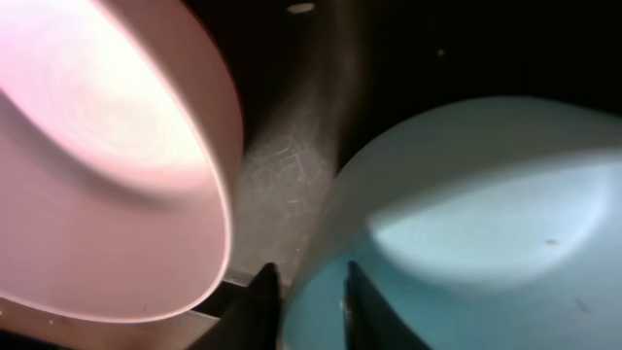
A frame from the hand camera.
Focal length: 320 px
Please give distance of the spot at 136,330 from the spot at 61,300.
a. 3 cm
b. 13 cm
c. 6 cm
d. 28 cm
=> b.
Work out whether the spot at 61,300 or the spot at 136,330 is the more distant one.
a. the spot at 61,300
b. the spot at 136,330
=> b.
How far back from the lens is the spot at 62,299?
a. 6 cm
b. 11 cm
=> b.
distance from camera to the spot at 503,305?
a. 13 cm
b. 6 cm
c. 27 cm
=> a.
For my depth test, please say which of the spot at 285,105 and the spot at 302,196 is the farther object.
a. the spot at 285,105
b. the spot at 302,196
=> b.
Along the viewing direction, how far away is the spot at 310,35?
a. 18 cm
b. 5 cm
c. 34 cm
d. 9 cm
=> d.
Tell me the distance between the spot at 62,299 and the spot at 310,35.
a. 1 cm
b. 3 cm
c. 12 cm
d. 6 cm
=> c.
